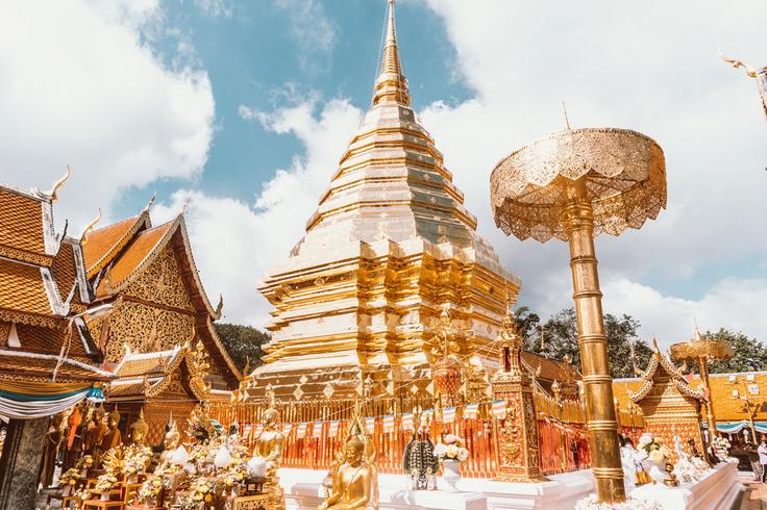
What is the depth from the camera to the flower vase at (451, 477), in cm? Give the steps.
Opposite edges: (451, 459), (451, 490)
Physical span across the line of sight ≈ 31.7 cm
Span in the image = 490 - 459 = 31 px
Focal length ≈ 530 px
Distance from the camera = focal length * physical span / span in the image = 530 * 31.7 / 31 = 542.0 cm
